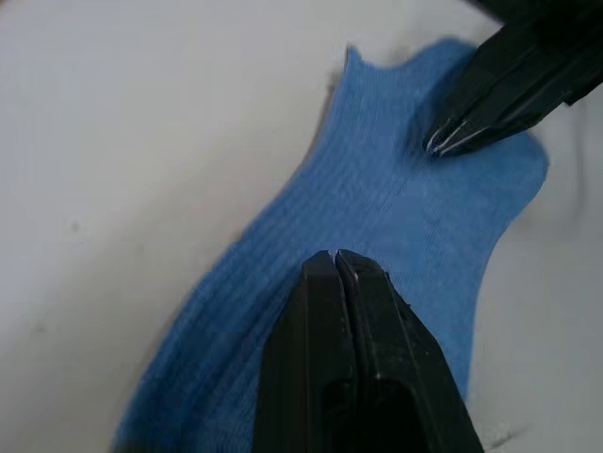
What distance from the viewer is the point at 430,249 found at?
120 mm

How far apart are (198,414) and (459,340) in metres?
0.079

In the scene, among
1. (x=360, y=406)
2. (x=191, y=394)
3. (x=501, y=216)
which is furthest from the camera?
(x=501, y=216)

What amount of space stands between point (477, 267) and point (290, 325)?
86 mm

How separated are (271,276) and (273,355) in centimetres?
3.3

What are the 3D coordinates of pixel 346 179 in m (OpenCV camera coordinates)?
(0.015, -0.015, 0.122)

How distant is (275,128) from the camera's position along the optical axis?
14.4 centimetres

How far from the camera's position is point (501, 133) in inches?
4.95

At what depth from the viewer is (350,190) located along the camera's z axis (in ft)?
0.396

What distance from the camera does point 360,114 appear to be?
0.456 ft

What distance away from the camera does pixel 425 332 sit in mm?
67

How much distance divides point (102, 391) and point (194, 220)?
51mm

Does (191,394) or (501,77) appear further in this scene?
(501,77)

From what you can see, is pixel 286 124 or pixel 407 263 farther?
pixel 286 124

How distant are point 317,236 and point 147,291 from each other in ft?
0.161

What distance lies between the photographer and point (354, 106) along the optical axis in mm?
141

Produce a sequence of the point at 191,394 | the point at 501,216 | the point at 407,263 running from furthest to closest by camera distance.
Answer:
the point at 501,216 > the point at 407,263 > the point at 191,394

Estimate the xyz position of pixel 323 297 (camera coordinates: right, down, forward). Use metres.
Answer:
(0.004, 0.014, 0.070)

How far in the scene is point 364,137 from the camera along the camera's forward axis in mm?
134

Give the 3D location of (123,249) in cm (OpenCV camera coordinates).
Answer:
(-5.1, 0.7, 10.6)

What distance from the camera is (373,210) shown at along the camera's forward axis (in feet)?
0.392

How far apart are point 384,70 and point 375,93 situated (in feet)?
0.049

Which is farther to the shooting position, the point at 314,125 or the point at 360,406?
the point at 314,125
